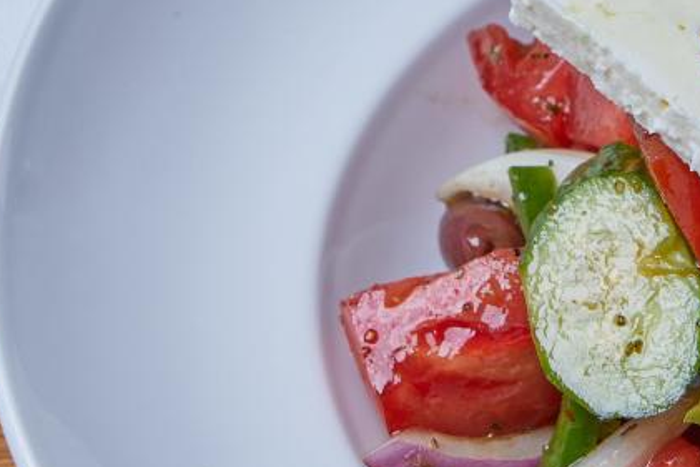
Query: Depth reading at the cucumber slice at (616, 291), in mm? Just the number.
Result: 570
Query: Distance between the cucumber slice at (616, 291) and the point at (439, 459) please
Measure in mm. Just the number.
Result: 36
Query: From the camera, how far is the point at (439, 459), in mm? Just the number.
Result: 573
Query: How far does the point at (255, 127) lie from the point of view of this shot, in mm? Just the number.
Result: 612
